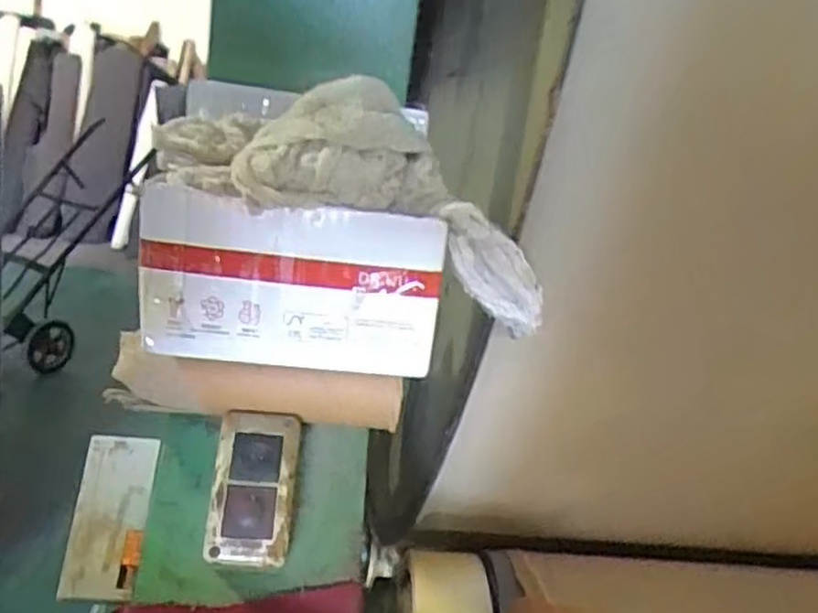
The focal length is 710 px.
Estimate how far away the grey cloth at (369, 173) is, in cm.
36.4
